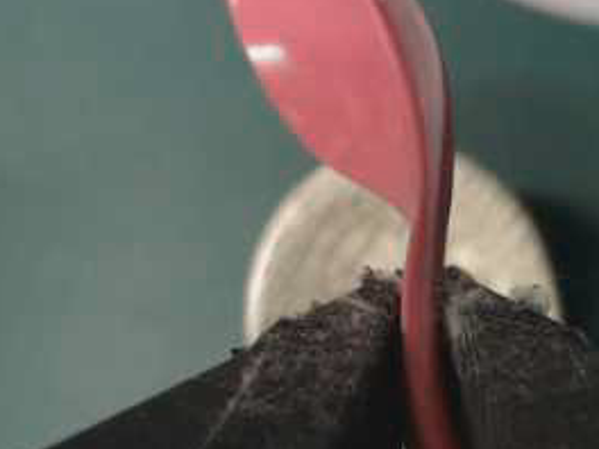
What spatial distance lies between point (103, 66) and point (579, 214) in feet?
0.397

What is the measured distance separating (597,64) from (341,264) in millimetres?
70

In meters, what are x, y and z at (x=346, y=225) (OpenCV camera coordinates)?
(0.009, 0.000, 0.299)

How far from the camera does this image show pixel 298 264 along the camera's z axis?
0.299m

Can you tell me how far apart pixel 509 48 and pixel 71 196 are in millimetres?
108

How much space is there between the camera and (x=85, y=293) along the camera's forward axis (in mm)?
343

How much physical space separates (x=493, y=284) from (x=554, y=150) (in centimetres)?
3.8

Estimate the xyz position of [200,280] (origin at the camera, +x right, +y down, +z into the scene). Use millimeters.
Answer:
(-22, 12, 334)

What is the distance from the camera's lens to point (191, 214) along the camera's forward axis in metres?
0.338

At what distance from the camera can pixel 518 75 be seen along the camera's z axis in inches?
12.52

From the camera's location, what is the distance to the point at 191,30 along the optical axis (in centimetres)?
34.9

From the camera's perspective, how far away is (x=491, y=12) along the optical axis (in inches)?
12.74

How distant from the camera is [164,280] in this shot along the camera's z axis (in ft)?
1.105

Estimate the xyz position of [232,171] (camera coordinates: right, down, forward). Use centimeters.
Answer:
(-1.5, -1.2, 33.7)

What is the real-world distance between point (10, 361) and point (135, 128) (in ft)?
0.200

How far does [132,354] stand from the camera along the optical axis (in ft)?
1.101

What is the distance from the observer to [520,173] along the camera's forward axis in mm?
312
